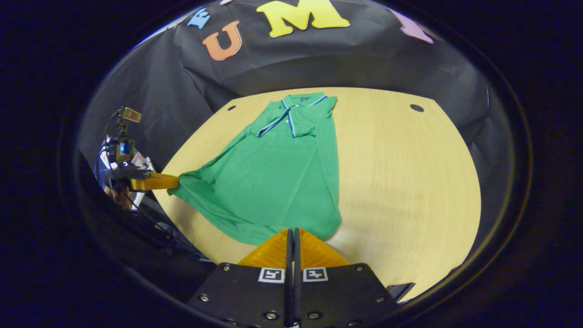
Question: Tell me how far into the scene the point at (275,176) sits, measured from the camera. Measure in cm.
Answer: It's 29.5 centimeters away.

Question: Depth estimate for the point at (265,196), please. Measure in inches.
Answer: That's 10.6 inches.

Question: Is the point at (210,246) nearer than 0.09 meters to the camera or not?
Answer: no

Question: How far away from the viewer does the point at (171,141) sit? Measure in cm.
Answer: Close to 78.2 centimeters.

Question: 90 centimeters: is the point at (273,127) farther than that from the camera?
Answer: no

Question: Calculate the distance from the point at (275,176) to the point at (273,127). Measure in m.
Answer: About 0.203 meters.

